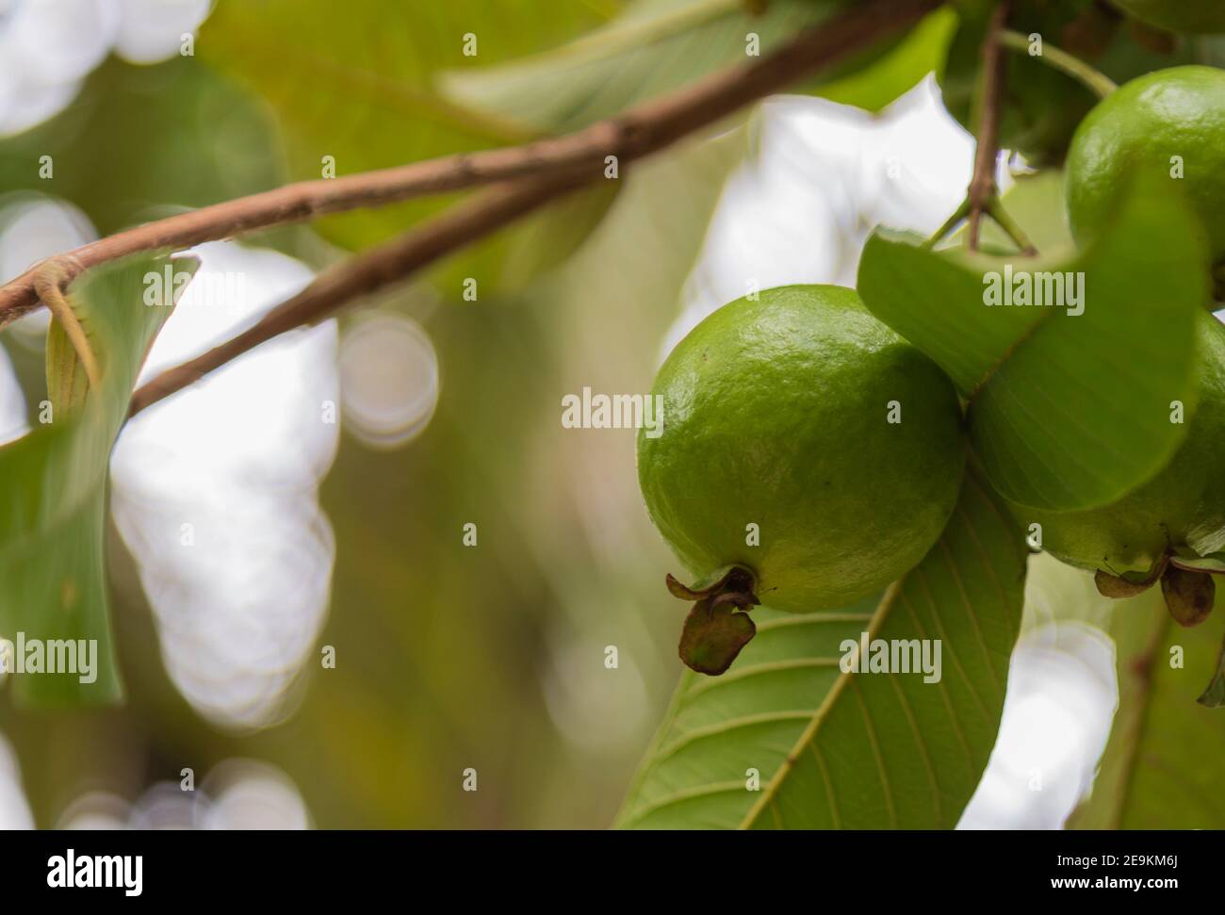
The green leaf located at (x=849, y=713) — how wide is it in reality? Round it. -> 2 in
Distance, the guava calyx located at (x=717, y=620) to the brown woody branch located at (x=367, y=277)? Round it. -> 4 in
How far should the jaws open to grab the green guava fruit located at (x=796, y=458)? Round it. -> 2 in
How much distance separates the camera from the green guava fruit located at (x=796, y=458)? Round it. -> 10 in
